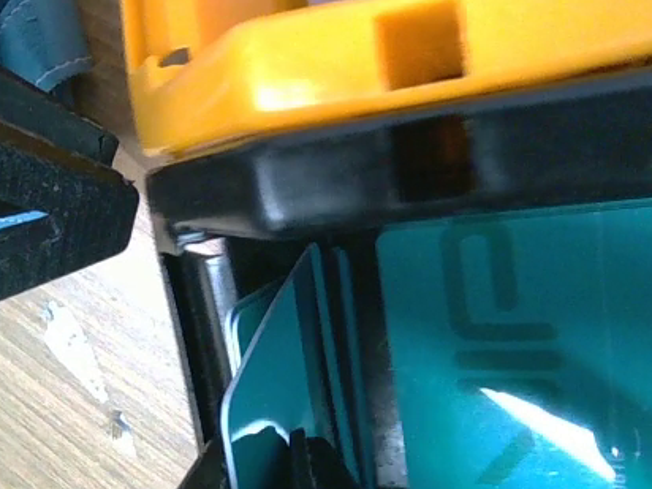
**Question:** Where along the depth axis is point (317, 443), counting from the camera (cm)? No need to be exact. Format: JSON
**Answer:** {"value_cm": 9}

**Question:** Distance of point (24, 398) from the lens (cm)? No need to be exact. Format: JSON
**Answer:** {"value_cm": 17}

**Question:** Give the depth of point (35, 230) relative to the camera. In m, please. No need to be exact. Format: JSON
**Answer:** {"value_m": 0.10}

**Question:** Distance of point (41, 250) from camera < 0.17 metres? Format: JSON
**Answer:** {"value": true}

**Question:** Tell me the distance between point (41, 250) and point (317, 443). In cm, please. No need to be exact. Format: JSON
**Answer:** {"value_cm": 6}

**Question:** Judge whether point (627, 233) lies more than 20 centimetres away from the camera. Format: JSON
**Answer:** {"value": false}

